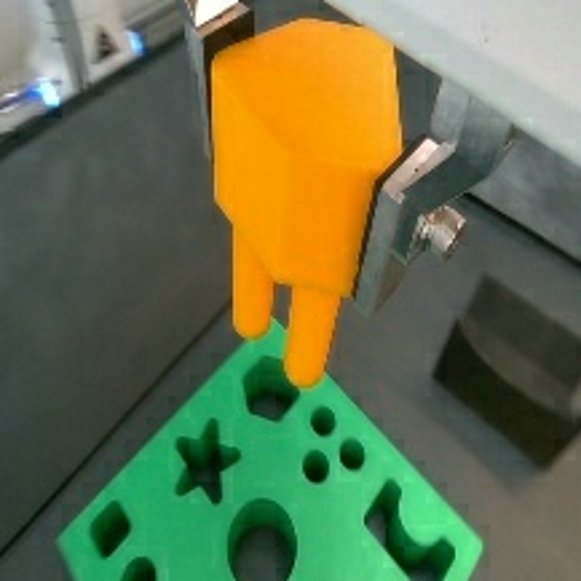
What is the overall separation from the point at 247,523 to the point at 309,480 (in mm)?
60

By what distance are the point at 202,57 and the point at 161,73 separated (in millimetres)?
337

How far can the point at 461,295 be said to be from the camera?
50.3cm

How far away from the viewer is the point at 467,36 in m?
0.07

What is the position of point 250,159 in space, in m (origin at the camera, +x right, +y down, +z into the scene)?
(-0.012, -0.030, 0.127)

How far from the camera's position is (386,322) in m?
0.48

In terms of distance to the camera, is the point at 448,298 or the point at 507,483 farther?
the point at 448,298

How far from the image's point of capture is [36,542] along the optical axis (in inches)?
13.73

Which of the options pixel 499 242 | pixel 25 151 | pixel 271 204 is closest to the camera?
pixel 271 204

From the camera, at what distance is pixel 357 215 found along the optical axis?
125mm

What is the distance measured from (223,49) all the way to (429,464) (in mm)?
355

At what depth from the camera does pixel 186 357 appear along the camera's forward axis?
44.7cm

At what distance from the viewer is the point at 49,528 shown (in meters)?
0.35

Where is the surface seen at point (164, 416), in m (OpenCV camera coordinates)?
(-0.126, 0.095, 0.413)

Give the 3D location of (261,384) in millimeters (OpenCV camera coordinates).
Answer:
(-29, 70, 415)

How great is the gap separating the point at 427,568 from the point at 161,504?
0.22 metres

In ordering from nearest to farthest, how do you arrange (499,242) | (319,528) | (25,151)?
(319,528) < (25,151) < (499,242)

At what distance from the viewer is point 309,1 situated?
556mm

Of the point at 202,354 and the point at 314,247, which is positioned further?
the point at 202,354

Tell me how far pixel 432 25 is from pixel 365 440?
314mm

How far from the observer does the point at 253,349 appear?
39.6cm

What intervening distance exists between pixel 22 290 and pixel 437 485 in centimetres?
39.4

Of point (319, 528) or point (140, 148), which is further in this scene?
point (140, 148)
